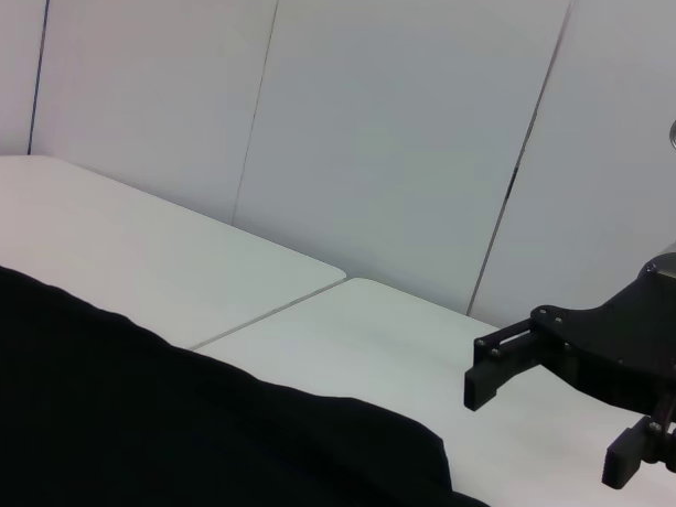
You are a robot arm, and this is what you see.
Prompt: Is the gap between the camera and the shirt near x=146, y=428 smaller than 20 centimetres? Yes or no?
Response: No.

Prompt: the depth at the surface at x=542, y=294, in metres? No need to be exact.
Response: Roughly 0.81 metres from the viewpoint.

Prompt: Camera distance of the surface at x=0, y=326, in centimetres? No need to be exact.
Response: Its depth is about 53 centimetres.

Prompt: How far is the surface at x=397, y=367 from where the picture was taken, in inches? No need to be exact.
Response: Around 26 inches.

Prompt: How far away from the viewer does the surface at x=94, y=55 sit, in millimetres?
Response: Maybe 998 millimetres.

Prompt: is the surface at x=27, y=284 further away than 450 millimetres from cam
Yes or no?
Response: Yes.

